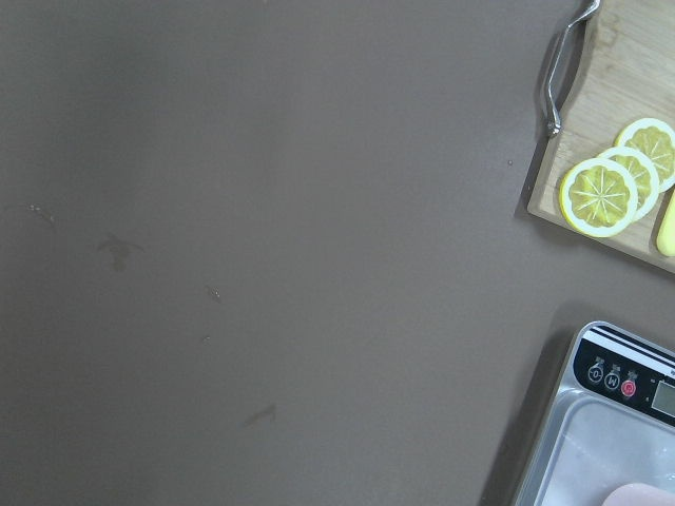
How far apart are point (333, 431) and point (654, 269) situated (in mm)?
282

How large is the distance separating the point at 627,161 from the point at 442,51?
0.524 feet

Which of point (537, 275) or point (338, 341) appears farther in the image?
point (537, 275)

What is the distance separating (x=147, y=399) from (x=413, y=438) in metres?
0.188

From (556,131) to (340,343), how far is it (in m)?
0.226

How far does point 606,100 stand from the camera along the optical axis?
0.370 metres

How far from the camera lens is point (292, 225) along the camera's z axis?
345mm

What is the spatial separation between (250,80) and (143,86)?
72 mm

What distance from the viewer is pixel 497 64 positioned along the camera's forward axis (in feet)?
1.224

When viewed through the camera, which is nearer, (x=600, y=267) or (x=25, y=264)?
(x=25, y=264)

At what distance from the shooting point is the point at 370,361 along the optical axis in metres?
0.351

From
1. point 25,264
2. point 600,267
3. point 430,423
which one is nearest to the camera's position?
point 25,264

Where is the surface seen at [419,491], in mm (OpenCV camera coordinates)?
(59, 171, 353)

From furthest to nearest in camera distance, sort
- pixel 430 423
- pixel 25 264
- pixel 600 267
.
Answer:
pixel 600 267 → pixel 430 423 → pixel 25 264

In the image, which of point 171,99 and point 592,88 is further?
point 592,88

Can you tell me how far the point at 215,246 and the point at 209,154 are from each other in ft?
0.209

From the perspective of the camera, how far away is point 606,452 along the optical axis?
1.108 feet

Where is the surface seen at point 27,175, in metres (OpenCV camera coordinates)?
(-0.203, -0.052, 0.320)

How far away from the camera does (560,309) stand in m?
0.375

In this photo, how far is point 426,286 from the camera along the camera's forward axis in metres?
0.359

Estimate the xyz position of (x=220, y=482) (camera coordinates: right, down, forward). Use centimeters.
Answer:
(-7.9, 15.4, 33.2)

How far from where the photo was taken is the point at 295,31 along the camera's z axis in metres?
0.350

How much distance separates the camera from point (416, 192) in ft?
1.181
